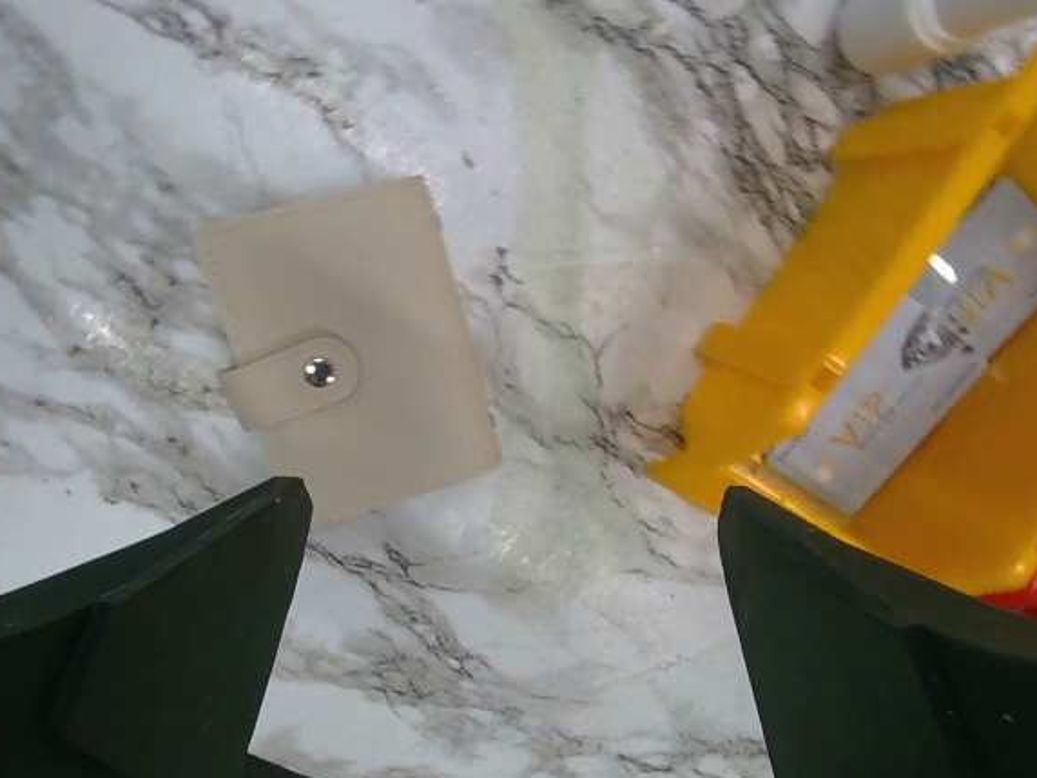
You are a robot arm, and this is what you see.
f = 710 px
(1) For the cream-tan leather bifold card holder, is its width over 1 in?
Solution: Yes
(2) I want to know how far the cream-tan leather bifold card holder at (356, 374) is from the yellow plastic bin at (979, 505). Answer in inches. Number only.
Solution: 9.2
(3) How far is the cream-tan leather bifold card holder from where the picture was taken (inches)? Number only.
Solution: 9.2
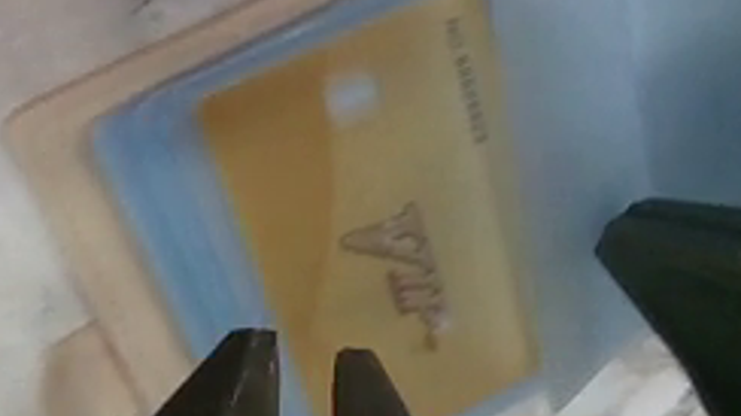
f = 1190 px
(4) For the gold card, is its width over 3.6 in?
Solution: No
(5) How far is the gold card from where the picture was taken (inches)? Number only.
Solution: 8.2
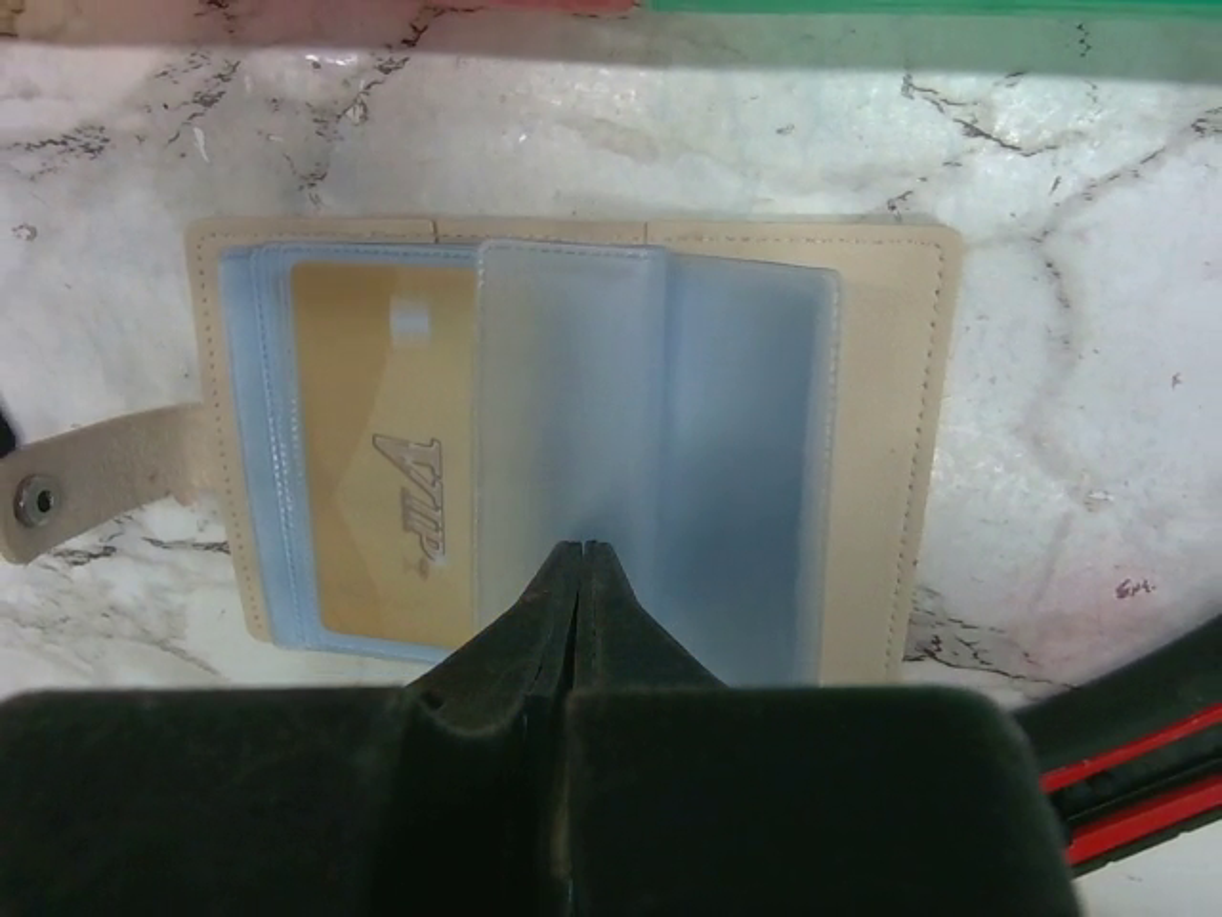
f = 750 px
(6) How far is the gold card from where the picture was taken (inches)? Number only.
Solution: 6.1
